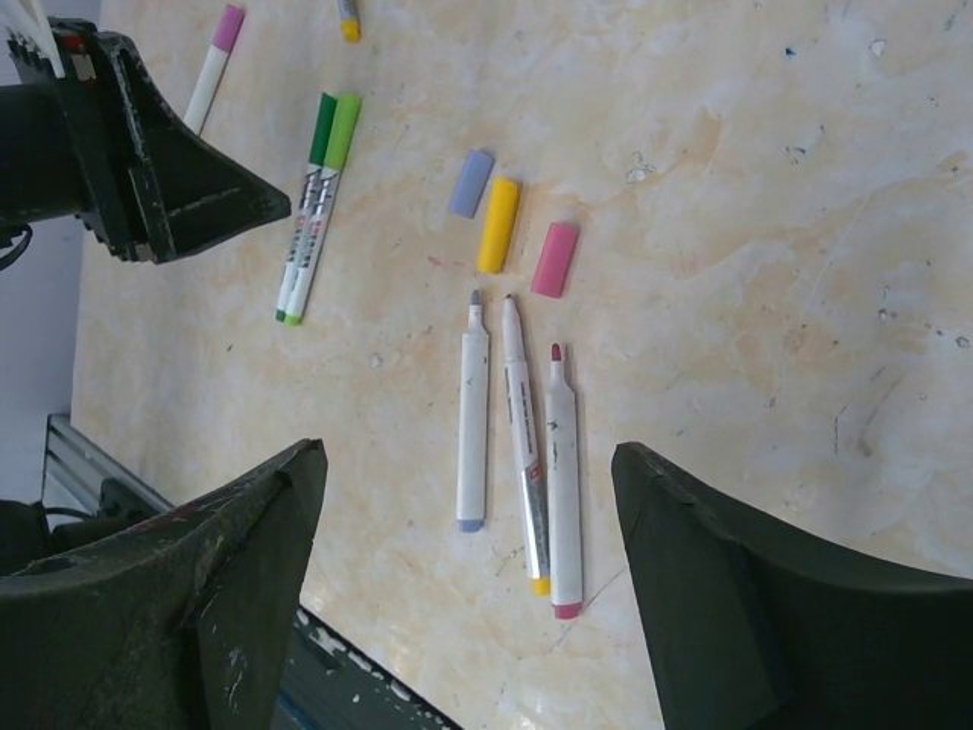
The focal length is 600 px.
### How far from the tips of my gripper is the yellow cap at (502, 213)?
14.5 centimeters

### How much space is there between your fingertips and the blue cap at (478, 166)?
17.2 centimeters

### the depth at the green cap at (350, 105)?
33.7 centimeters

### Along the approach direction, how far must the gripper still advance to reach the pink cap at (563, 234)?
12.3 centimeters

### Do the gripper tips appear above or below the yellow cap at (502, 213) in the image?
below

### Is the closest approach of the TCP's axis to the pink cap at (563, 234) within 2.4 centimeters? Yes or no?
no

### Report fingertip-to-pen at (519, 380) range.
11.3 centimeters

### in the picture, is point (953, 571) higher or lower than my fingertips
lower

